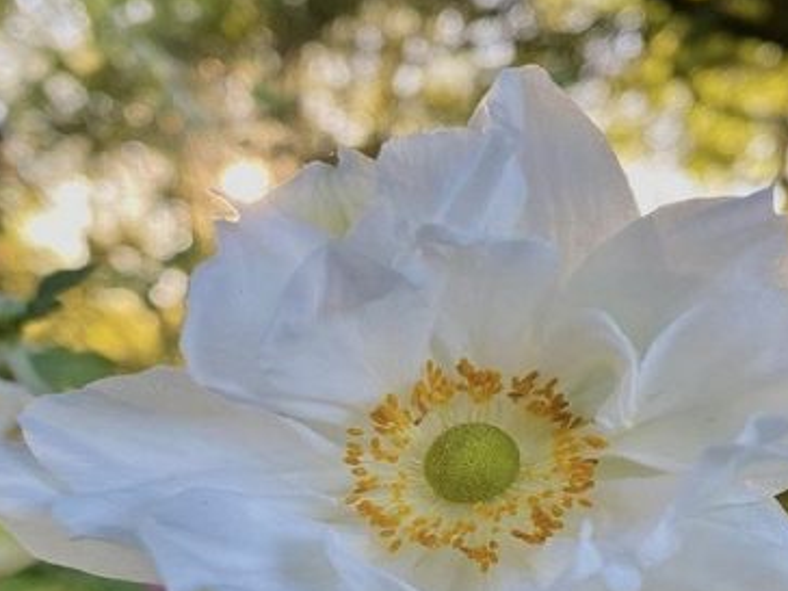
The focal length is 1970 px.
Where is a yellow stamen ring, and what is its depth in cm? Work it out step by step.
Position in the image: (473, 462)
Opposite edges: (351, 475), (605, 444)
Apparent span = √((605 - 351)² + (475 - 444)²) = 256 px
True span ≈ 2.3 cm
Distance from the camera = focal length × true span / apparent span = 1970 × 2.3 / 256 = 17.7 cm
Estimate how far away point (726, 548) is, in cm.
16.2
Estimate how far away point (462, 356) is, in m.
0.179
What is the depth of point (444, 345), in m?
0.178
